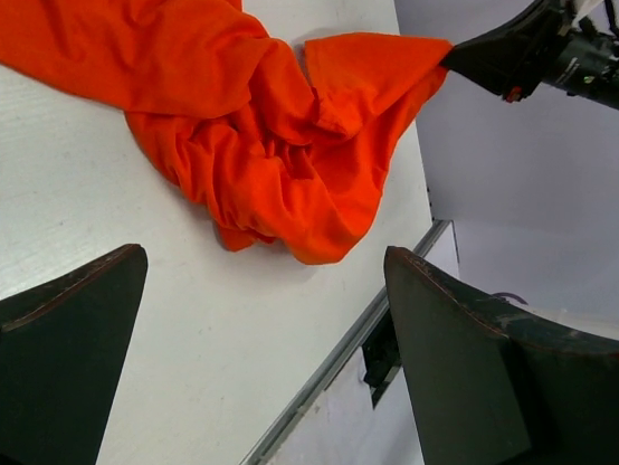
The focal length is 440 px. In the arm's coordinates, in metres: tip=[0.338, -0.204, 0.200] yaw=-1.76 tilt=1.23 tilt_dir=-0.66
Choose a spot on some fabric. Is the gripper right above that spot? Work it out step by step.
Fabric: pixel (134, 24)
Going straight down, the gripper lands at: (31, 255)
Offset right in the picture ≈ 0.049 m
Offset up in the picture ≈ 0.160 m
Picture right, in the arm's axes = (cos(yaw), sin(yaw)) = (cos(-1.76), sin(-1.76)) = (-0.188, -0.982)
Picture up, in the arm's axes = (-sin(yaw), cos(yaw)) = (0.982, -0.188)
Move = offset right × picture right + offset up × picture up = 0.049 × (-0.188, -0.982) + 0.160 × (0.982, -0.188) = (0.148, -0.078) m
New position = tip + move = (0.338, -0.204) + (0.148, -0.078) = (0.486, -0.282) m
Distance to move = √(0.148² + (-0.078)²) = 0.167 m
Lined up (within 0.02 m)? 0.167 ≥ 0.02, so no
